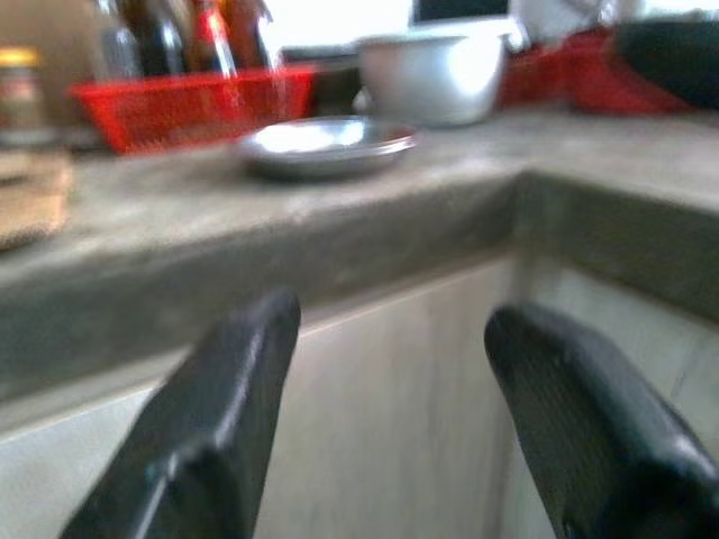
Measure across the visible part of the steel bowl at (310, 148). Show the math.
Real size ≈ 15.4 cm
Edge pixels: (242, 155), (413, 140)
Size in the image = √((413 - 242)² + (155 - 140)²) = 172 px
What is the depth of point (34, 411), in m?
0.287
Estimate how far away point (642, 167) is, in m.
0.400
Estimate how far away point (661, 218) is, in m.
0.328
